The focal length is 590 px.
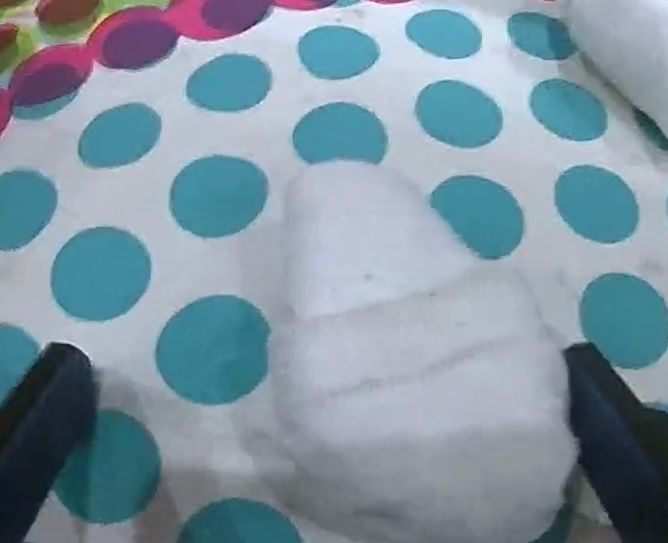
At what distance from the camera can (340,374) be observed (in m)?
0.088

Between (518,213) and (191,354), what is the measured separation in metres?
0.082

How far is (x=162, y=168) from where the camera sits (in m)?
0.140

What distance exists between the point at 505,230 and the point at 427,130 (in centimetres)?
3.5

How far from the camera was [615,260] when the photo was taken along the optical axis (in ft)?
0.428

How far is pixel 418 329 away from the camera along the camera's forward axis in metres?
0.090

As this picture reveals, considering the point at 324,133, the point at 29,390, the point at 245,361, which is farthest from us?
the point at 324,133

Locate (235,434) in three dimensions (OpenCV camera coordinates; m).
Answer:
(-0.019, 0.032, 0.111)

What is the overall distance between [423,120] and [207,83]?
61mm

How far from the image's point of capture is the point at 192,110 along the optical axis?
0.491ft

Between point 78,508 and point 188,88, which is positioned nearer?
point 78,508

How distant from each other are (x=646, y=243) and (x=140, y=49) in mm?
153

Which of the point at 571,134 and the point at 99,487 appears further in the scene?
the point at 571,134

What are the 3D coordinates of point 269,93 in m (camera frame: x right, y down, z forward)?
(-0.017, -0.048, 0.152)

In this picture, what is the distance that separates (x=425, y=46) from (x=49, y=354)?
0.432 feet

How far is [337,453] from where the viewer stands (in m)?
0.086

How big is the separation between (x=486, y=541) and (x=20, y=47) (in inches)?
7.41

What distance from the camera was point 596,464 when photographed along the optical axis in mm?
88

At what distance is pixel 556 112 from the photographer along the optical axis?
15.2 cm

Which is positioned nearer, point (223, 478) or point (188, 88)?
point (223, 478)

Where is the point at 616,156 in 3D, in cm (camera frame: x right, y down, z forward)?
(7.8, -2.9, 14.5)

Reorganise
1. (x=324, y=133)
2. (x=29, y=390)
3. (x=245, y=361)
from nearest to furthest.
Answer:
(x=29, y=390) → (x=245, y=361) → (x=324, y=133)

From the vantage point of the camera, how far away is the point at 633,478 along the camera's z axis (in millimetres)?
77
